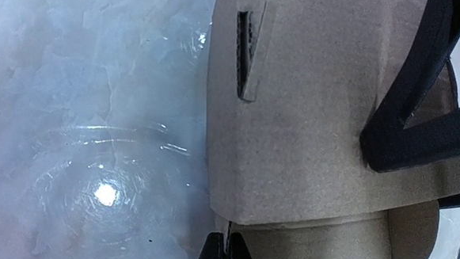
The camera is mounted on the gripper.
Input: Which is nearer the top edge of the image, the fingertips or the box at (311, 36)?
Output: The box at (311, 36) is nearer the top of the image than the fingertips.
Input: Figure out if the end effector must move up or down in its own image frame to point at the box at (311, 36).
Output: I'd say up.
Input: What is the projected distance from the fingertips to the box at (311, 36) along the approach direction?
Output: 1.1 inches along the approach axis.
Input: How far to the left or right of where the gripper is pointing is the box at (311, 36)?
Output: From here, 1.2 inches to the right.
